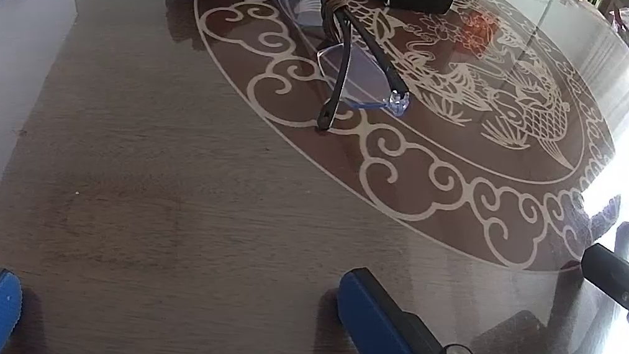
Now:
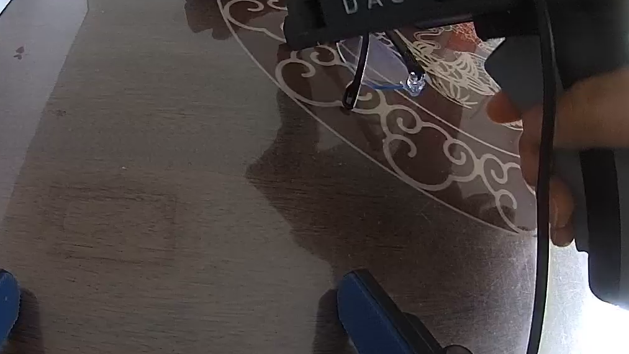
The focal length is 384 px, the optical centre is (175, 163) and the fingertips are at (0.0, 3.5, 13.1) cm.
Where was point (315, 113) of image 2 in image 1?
[287, 134]
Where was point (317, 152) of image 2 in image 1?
[285, 178]
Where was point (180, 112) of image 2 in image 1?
[139, 134]
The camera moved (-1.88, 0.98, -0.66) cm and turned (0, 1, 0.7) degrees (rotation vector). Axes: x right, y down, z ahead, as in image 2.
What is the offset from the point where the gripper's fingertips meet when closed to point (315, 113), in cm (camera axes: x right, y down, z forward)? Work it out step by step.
Same point in image 1: (287, 134)
Lens distortion: too large to triangulate
Depth by eye ≈ 16.1 cm
Right of the camera ≈ 6.2 cm
Down from the camera ≈ -2.2 cm
Offset = (right, down, depth) - fingertips = (6.2, -2.2, 16.1) - (0.0, 3.5, 13.1) = (6.2, -5.7, 3.0) cm
Is that point where the fingertips would close? no
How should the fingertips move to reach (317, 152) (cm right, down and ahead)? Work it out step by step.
Same point in image 1: (285, 178)
Lens distortion: too large to triangulate
Depth by eye ≈ 14.8 cm
Right of the camera ≈ 5.8 cm
Down from the camera ≈ -0.4 cm
Offset = (right, down, depth) - fingertips = (5.8, -0.4, 14.8) - (0.0, 3.5, 13.1) = (5.8, -3.9, 1.7) cm
Is that point where the fingertips would close? no
